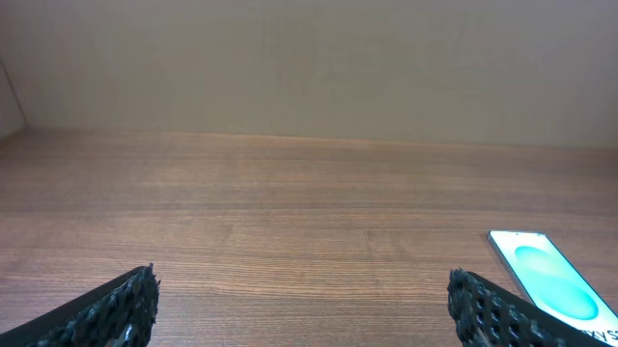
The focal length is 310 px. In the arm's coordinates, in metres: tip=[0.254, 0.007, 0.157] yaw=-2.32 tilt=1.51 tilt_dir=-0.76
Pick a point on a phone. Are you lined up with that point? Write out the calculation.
Phone: at (550, 282)
Where the gripper would land, going straight down: below the picture
Gap right in the picture ≈ 0.253 m
Gap up in the picture ≈ 0.152 m
Picture right, in the arm's axes = (cos(yaw), sin(yaw)) = (cos(-2.32), sin(-2.32)) = (-0.681, -0.732)
Picture up, in the arm's axes = (-sin(yaw), cos(yaw)) = (0.732, -0.681)
Move = gap right · picture right + gap up · picture up = 0.253 · (-0.681, -0.732) + 0.152 · (0.732, -0.681) = (-0.061, -0.289) m
Target = tip + move = (0.254, 0.007) + (-0.061, -0.289) = (0.193, -0.282) m
Length of the move = √((-0.061)² + (-0.289)²) = 0.295 m
Lined up (within 0.02 m)? 0.295 ≥ 0.02, so no
